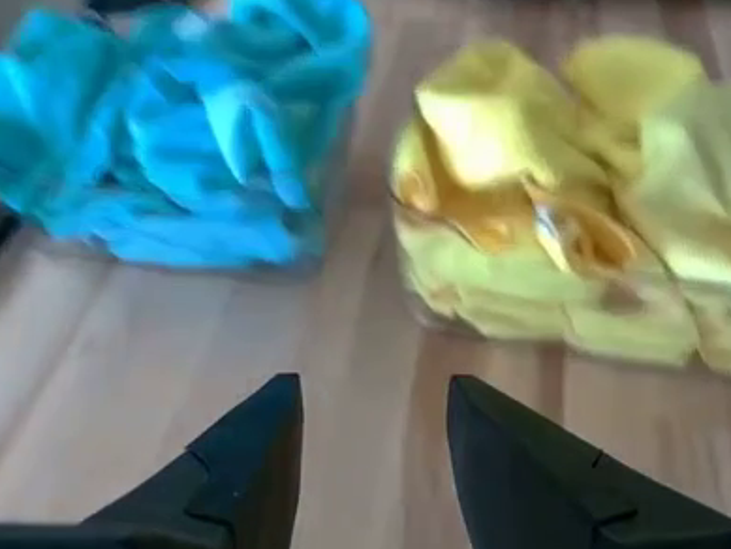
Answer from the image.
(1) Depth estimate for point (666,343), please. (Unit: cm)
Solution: Estimated at 35.2 cm.
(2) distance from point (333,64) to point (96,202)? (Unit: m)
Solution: 0.172 m or so.
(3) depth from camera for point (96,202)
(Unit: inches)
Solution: Somewhere near 15.0 in.
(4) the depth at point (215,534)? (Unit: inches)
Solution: The camera is 2.1 in from point (215,534).
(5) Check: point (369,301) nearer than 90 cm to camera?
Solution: yes
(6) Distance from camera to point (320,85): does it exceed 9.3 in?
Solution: yes
